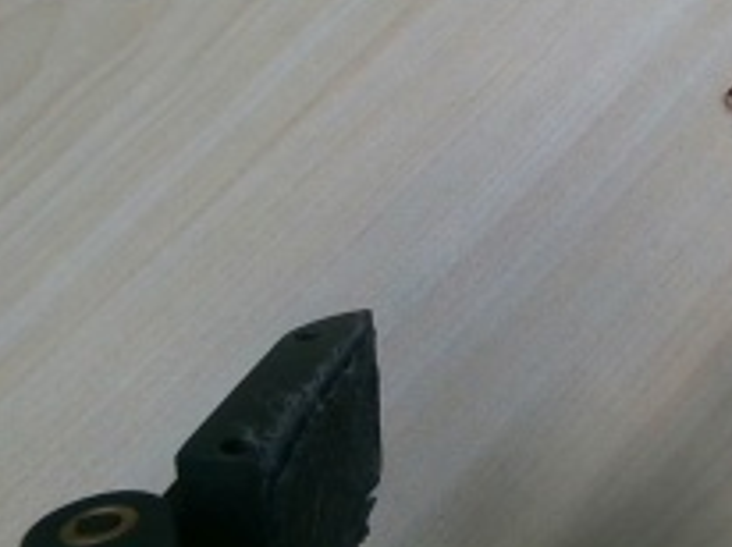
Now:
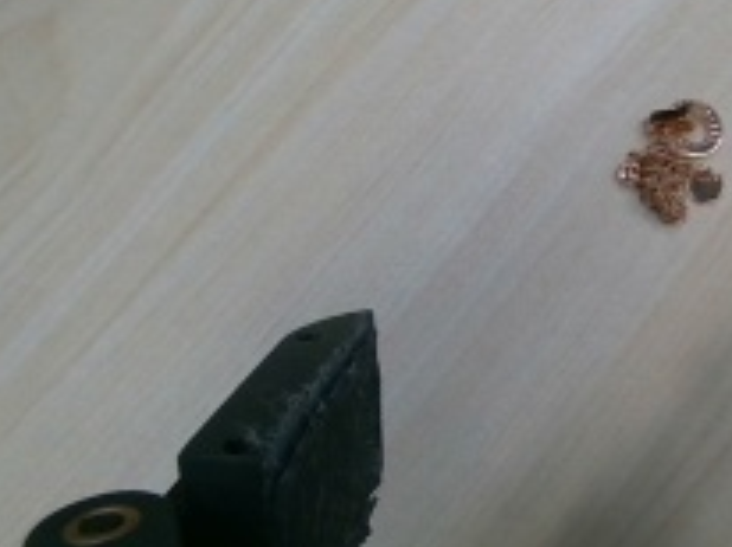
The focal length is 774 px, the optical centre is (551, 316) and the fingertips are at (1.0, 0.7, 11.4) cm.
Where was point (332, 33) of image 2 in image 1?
out of view
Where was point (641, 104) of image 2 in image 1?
out of view
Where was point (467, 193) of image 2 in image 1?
[571, 108]
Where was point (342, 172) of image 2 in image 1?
[447, 78]
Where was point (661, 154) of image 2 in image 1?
out of view
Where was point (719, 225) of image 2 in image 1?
out of view
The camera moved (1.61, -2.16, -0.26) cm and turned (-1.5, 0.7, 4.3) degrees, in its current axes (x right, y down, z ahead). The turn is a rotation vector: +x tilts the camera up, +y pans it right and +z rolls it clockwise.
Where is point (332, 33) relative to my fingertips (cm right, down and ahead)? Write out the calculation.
Match in image 1: out of view, so can't triangulate
Estimated depth ≈ 16.7 cm
Right of the camera = (x - centre x) · depth / focal length = (332 - 551) · 16.7 / 774 = -4.7 cm
Down from the camera = (y - centre y) · depth / focal length = (33 - 316) · 16.7 / 774 = -6.1 cm
Offset = (right, down, depth) - fingertips = (-4.7, -6.1, 16.7) - (1.0, 0.7, 11.4) = (-5.7, -6.8, 5.3) cm
Between the fingers? no
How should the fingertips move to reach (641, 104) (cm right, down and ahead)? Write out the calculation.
Match in image 1: out of view, so can't triangulate
Estimated depth ≈ 16.0 cm
Right of the camera = (x - centre x) · depth / focal length = (641 - 551) · 16.0 / 774 = 1.9 cm
Down from the camera = (y - centre y) · depth / focal length = (104 - 316) · 16.0 / 774 = -4.4 cm
Offset = (right, down, depth) - fingertips = (1.9, -4.4, 16.0) - (1.0, 0.7, 11.4) = (0.9, -5.1, 4.6) cm
Between the fingers? no
